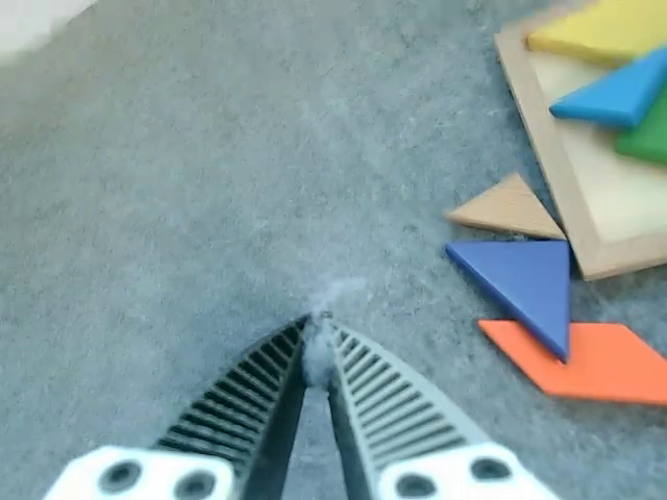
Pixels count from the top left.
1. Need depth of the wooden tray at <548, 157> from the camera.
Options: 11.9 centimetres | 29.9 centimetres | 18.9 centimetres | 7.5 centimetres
18.9 centimetres
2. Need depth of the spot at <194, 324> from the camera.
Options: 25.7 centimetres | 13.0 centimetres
25.7 centimetres
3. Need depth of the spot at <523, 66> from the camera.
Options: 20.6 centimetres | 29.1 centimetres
20.6 centimetres
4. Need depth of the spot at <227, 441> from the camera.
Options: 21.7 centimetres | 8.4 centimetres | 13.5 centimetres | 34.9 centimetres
8.4 centimetres
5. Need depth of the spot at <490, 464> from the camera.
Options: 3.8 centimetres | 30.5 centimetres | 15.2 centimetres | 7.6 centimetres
7.6 centimetres
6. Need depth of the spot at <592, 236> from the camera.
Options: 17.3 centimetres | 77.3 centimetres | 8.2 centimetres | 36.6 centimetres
17.3 centimetres
